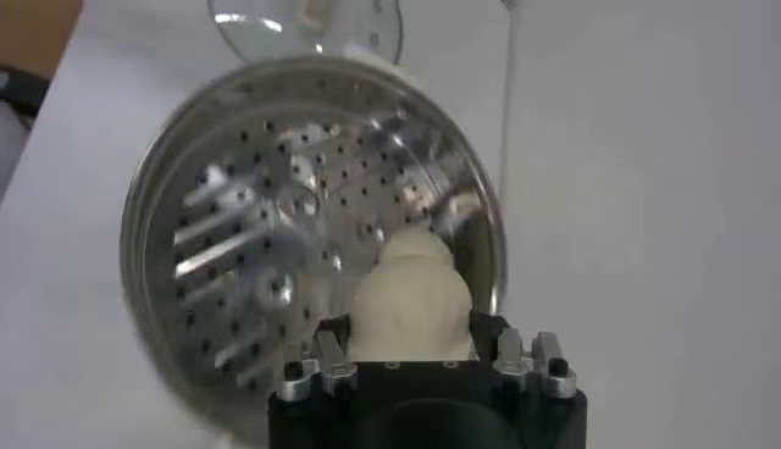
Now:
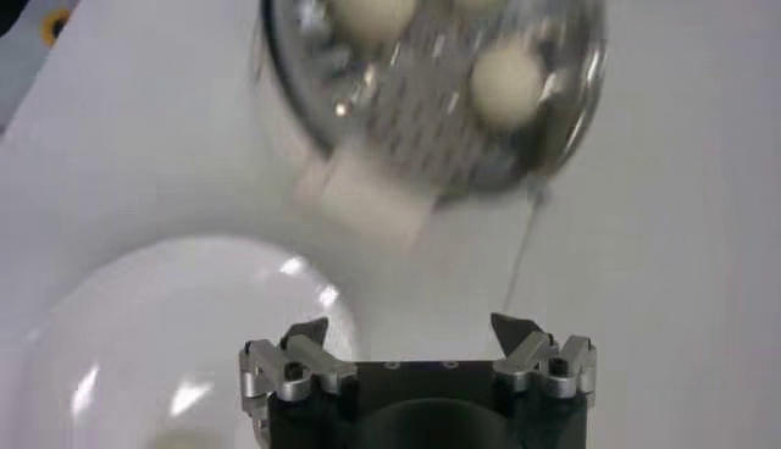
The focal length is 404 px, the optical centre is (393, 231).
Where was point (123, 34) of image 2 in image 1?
[21, 301]
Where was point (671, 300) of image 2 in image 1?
[633, 432]
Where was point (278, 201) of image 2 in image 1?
hidden
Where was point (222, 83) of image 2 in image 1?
hidden
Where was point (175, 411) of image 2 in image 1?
out of view
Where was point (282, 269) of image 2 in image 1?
out of view
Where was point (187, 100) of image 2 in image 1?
[101, 343]
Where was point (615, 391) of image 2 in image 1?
out of view
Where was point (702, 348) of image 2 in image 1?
out of view
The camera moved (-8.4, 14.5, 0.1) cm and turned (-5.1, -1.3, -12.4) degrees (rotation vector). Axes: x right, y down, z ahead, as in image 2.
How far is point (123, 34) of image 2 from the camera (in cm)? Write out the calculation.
Match in image 1: (21, 301)
Lens distortion: small
Corrected for the turn = (21, 301) rotated by (5.1, 1.3, 12.4) degrees = (36, 185)
Disparity in y = 185 - 34 = 151 px
Pixels from centre = 185 - 231 = -46 px
Depth = (focal length * move down - pixels from centre * move ahead) / disparity = (404 * 14.5 - (-46) * 0.1) / 151 = (5858 - (-4.6)) / 151 = 5862.6 / 151 = 38.8 cm
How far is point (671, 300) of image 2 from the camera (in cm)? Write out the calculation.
Match in image 1: (633, 432)
Lens distortion: small
Corrected for the turn = (633, 432) rotated by (5.1, 1.3, 12.4) degrees = (591, 437)
Disparity in y = 437 - 300 = 137 px
Pixels from centre = 437 - 231 = 206 px
Depth = (focal length * move down - pixels from centre * move ahead) / disparity = (404 * 14.5 - 206 * 0.1) / 137 = (5858 - 20.6) / 137 = 5837.4 / 137 = 42.6 cm
